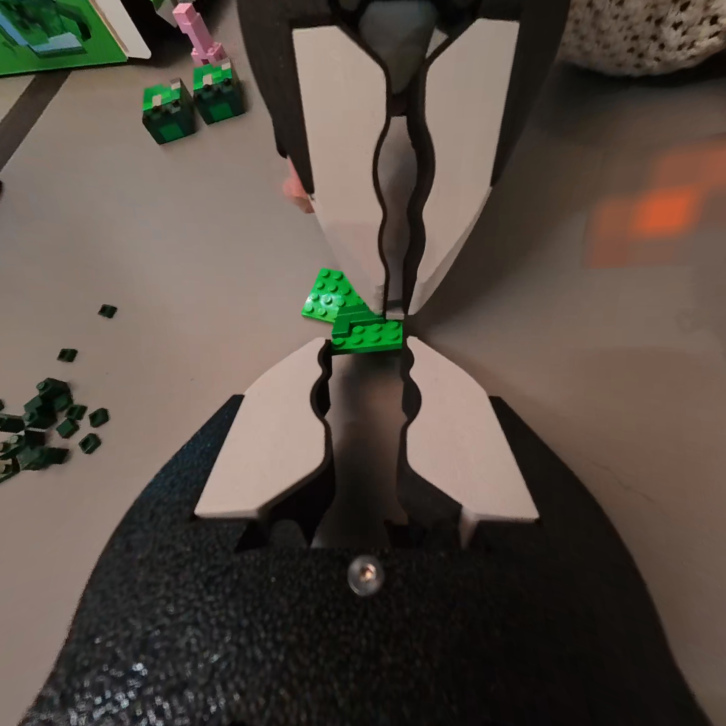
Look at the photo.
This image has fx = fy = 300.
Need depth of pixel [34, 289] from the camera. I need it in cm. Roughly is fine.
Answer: Roughly 21 cm
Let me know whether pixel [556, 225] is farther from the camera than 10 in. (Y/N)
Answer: N
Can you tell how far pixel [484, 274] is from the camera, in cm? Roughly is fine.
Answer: Roughly 16 cm
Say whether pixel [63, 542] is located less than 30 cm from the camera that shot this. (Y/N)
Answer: Y
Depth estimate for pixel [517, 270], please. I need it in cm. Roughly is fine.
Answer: Roughly 16 cm
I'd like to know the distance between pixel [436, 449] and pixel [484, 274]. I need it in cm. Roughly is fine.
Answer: Roughly 12 cm
